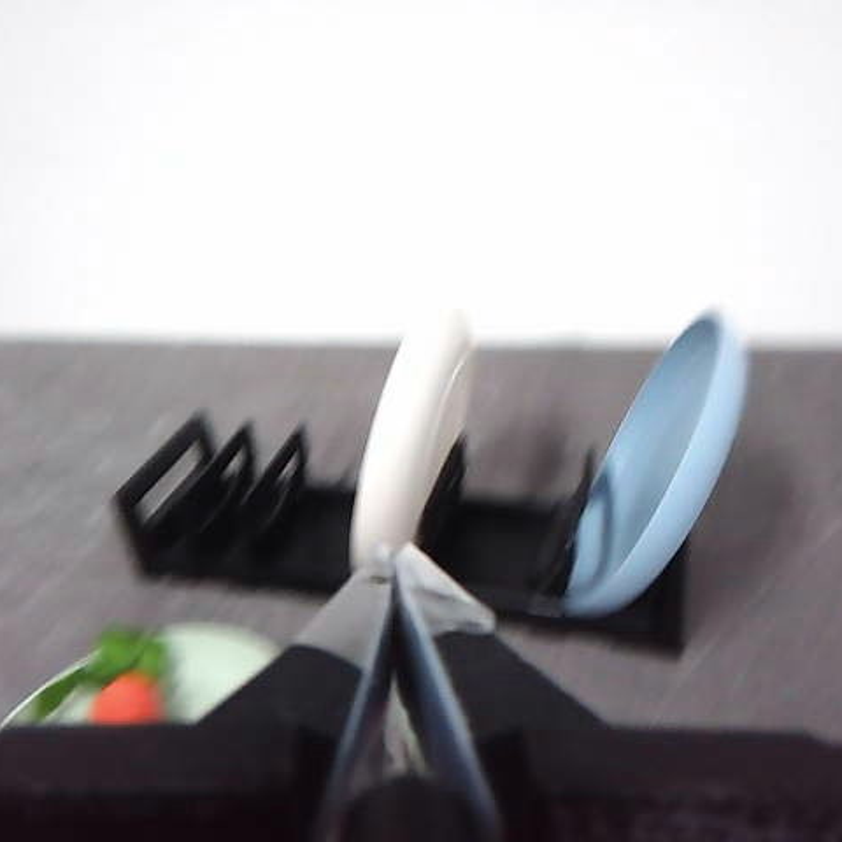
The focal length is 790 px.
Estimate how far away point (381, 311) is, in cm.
89.2
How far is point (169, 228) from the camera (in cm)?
90.7
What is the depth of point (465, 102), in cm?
74.3
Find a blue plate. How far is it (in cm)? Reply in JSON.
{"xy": [707, 399], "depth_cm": 40.5}
